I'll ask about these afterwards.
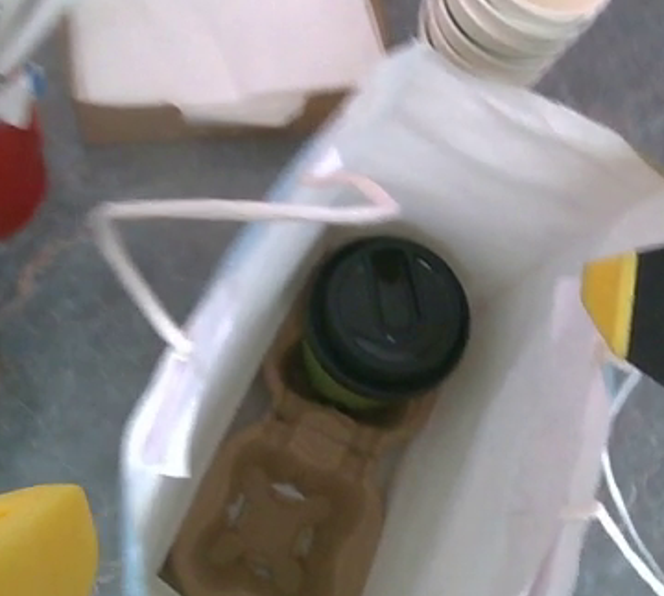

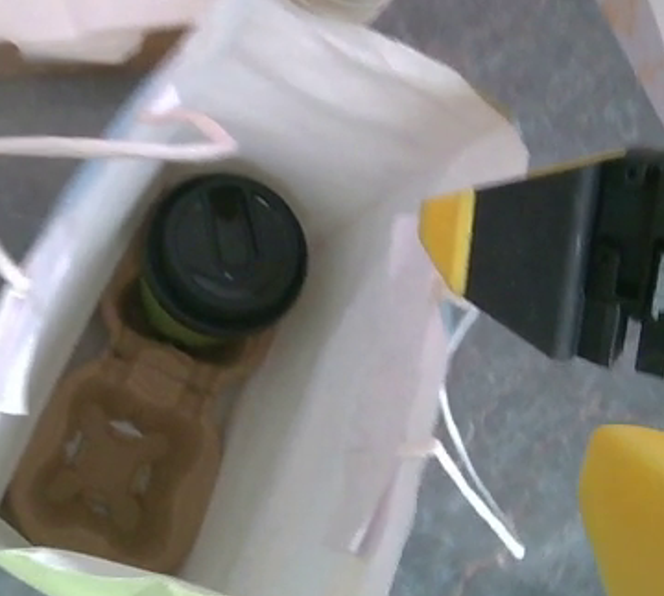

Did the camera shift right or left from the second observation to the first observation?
left

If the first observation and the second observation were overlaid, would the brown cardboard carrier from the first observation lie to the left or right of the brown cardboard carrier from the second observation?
right

